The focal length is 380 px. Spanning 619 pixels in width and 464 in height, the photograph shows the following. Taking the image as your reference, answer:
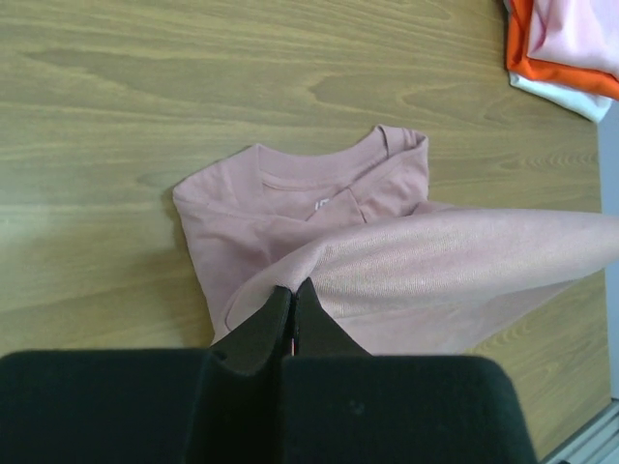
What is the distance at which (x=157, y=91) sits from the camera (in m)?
0.249

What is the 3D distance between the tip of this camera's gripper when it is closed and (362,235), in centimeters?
3.3

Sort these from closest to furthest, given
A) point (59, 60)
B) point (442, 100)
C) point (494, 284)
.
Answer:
point (494, 284) → point (59, 60) → point (442, 100)

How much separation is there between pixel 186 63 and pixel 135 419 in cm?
27.5

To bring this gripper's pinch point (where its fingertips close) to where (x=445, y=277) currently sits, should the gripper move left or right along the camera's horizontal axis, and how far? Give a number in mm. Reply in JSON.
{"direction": "right", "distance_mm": 65}

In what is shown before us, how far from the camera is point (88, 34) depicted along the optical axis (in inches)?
8.96

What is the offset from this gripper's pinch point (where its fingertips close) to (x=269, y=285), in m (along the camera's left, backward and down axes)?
(0.010, 0.006, 0.000)

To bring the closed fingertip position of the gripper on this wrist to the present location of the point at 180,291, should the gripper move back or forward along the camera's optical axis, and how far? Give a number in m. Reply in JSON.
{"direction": "forward", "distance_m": 0.108}

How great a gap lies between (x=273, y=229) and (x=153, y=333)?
10.8 centimetres

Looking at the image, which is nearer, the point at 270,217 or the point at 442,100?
the point at 270,217

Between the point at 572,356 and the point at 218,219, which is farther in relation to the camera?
the point at 572,356

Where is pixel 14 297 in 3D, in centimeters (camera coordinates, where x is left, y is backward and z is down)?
(16.6, -20.9, 3.4)

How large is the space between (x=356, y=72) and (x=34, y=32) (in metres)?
0.236

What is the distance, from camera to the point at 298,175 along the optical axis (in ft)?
1.001

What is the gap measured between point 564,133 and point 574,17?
17.9 cm

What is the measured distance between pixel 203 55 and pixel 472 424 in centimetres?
28.9

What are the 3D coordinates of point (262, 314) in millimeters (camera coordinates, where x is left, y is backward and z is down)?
(13, -101, 21)

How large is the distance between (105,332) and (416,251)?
0.194 metres

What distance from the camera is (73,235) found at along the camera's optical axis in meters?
0.223

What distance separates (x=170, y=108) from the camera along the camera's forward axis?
25.3 centimetres

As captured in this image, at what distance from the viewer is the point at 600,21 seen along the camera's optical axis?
17.01 inches

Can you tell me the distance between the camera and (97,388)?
3.1 centimetres

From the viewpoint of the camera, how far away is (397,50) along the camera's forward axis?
36.5cm

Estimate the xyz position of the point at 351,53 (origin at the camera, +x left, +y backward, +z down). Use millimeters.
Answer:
(-35, -335, -163)

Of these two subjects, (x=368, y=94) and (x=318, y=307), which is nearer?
(x=318, y=307)

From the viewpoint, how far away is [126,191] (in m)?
0.239

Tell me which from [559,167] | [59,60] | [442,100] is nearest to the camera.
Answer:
[59,60]
